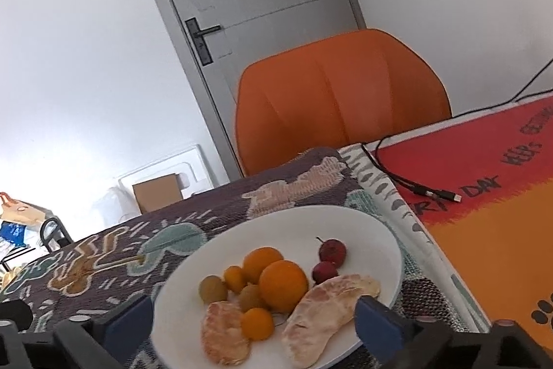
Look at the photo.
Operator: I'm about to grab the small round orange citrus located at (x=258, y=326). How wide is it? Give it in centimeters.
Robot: 2.5 centimeters.
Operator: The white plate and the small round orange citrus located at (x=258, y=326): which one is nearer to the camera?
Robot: The small round orange citrus.
